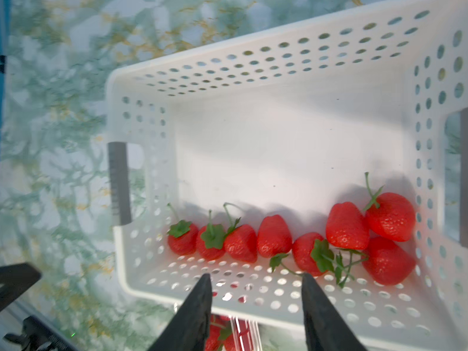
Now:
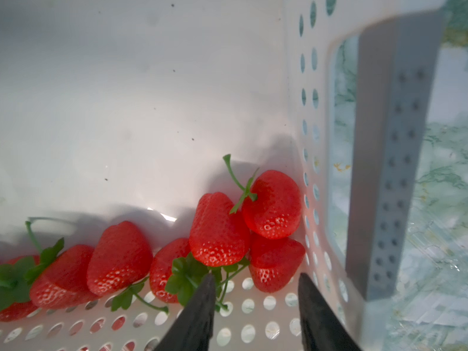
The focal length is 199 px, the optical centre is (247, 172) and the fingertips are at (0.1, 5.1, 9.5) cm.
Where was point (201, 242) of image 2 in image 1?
[336, 229]
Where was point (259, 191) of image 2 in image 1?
[381, 203]
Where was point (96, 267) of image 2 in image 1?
[261, 237]
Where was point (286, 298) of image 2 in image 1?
[399, 295]
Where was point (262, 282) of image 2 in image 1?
[379, 273]
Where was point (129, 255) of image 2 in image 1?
[282, 234]
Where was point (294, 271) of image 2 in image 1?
[406, 275]
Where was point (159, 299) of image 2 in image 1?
[300, 265]
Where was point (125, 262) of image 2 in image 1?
[279, 237]
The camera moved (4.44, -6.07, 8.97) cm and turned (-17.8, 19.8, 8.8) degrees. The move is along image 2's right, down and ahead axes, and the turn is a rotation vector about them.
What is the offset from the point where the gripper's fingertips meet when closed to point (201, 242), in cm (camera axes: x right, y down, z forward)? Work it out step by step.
Match in image 1: (336, 229)
Lens distortion: small
With the camera's turn undone = (336, 229) rotated by (17.8, -19.8, -8.8) degrees = (263, 156)
Shift in y = 156 − 242 = -86 px
Pixels from centre = 156 − 172 = -16 px
Depth = (focal length × move down − pixels from centre × move ahead) ÷ shift = (199 × (-6.07) − (-16) × 8.97) ÷ (-86) = (-1207.93 − (-143.52)) ÷ (-86) = -1064.41 ÷ (-86) = 12.4 cm
Right of the camera ≈ -2.9 cm
Down from the camera ≈ 4.1 cm
Offset = (right, down, depth) − fingertips = (-2.9, 4.1, 12.4) − (0.1, 5.1, 9.5) = (-3.0, -1.0, 2.9) cm
Between the fingers? no
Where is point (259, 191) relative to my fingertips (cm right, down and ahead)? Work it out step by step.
Match in image 1: (381, 203)
Lens distortion: small
With the camera's turn undone = (381, 203) rotated by (17.8, -19.8, -8.8) degrees = (296, 127)
Shift in y = 127 − 191 = -64 px
Pixels from centre = 127 − 172 = -45 px
Depth = (focal length × move down − pixels from centre × move ahead) ÷ shift = (199 × (-6.07) − (-45) × 8.97) ÷ (-64) = (-1207.93 − (-403.65)) ÷ (-64) = -804.28 ÷ (-64) = 12.6 cm
Right of the camera = (x − centre x) × depth ÷ focal length = (259 − 247) × 12.6 ÷ 199 = 0.8 cm
Down from the camera = (y − centre y) × depth ÷ focal length = (191 − 172) × 12.6 ÷ 199 = 1.2 cm
Offset = (right, down, depth) − fingertips = (0.8, 1.2, 12.6) − (0.1, 5.1, 9.5) = (0.7, -3.9, 3.1) cm
Between the fingers? no
